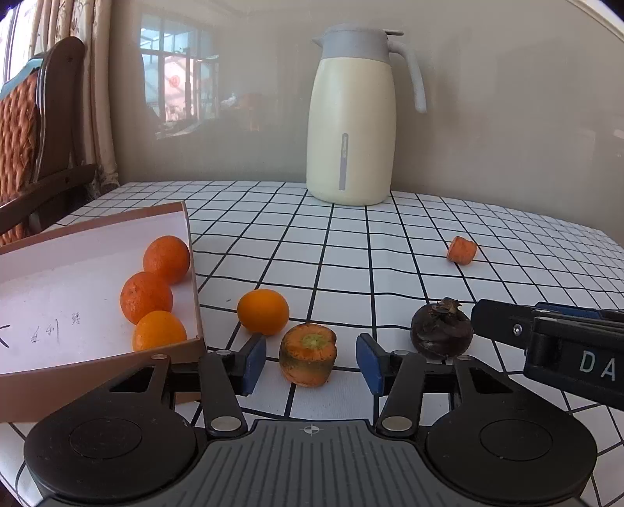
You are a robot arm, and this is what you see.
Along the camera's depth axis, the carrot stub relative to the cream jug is closer.
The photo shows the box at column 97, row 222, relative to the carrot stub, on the left.
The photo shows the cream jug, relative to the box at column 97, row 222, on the right.
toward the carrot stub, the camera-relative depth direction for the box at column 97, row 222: closer
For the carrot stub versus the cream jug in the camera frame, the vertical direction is down.
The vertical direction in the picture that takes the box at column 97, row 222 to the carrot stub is down.
